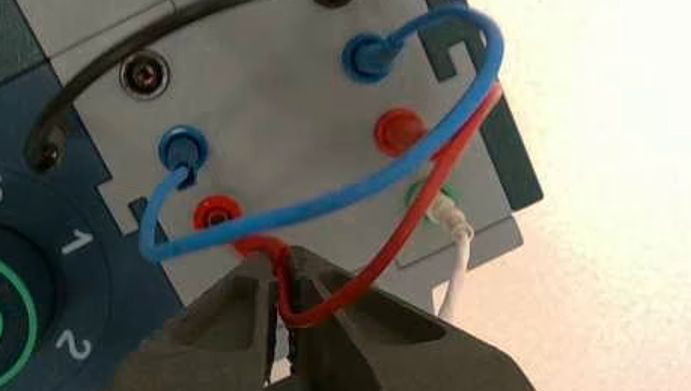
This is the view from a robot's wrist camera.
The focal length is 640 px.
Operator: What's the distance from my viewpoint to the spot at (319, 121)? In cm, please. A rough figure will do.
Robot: 18 centimeters
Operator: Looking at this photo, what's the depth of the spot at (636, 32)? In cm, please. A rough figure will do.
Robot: 28 centimeters
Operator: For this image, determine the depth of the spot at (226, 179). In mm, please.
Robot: 180 millimeters
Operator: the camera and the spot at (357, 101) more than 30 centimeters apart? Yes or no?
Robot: No
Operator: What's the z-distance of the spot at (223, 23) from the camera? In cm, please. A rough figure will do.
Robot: 17 centimeters
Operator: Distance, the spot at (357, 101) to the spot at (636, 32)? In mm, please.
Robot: 160 millimeters
